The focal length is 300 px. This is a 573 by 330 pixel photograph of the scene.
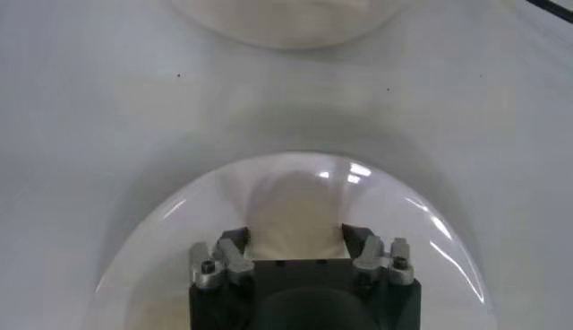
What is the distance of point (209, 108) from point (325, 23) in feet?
0.431

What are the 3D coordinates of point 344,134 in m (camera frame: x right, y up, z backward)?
(0.050, 0.032, -0.266)

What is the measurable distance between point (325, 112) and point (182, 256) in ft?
0.557

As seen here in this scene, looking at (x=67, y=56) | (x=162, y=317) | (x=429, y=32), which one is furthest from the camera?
(x=429, y=32)

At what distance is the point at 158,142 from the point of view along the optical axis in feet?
0.824

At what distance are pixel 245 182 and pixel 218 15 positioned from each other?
0.149 meters

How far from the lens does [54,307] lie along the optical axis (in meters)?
0.232

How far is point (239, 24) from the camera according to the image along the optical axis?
260 mm

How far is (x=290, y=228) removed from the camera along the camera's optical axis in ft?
0.803

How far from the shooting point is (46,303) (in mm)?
232

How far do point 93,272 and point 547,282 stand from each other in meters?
0.398

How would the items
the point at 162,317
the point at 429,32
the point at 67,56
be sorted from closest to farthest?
1. the point at 162,317
2. the point at 67,56
3. the point at 429,32

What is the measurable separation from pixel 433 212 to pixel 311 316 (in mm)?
166

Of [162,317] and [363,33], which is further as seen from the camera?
[363,33]

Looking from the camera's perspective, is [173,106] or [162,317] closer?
[162,317]

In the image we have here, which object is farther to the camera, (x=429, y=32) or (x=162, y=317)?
(x=429, y=32)

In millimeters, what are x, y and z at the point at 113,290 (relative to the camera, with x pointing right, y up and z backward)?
(-128, -87, -213)

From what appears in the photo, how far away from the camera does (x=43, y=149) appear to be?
0.799 feet

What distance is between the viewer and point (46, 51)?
0.251m

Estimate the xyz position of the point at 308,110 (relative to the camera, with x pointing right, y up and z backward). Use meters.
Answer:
(0.018, 0.053, -0.265)

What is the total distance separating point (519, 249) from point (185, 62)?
348 millimetres

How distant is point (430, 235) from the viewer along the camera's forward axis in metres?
0.241

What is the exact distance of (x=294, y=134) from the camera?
26.2 cm
